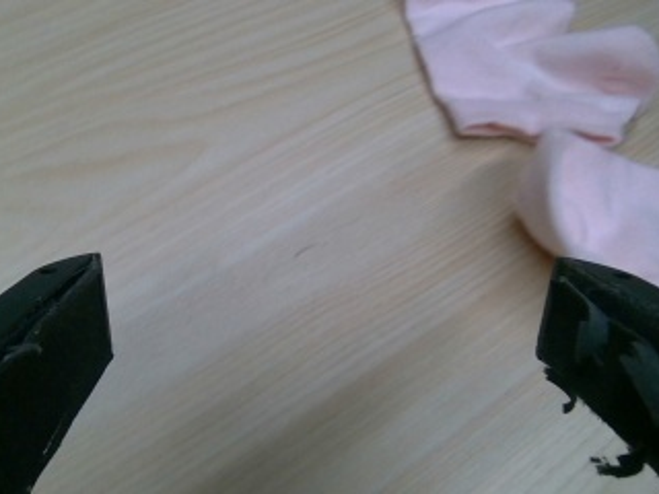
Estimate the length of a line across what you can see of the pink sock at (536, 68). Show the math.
True size ≈ 10.6 cm
Edges: (426, 62), (658, 76)
Size in pixels = √((658 - 426)² + (76 - 62)²) = 232 px
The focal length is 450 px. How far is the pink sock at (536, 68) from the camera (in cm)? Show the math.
Depth = focal length · true size / size in pixels = 450 · 10.6 / 232 = 20.6 cm
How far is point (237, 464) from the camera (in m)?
0.126
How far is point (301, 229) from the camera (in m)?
0.162
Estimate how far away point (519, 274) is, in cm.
15.8
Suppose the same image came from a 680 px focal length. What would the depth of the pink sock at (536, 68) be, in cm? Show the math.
Depth = focal length · true size / size in pixels = 680 · 10.6 / 232 = 31.1 cm
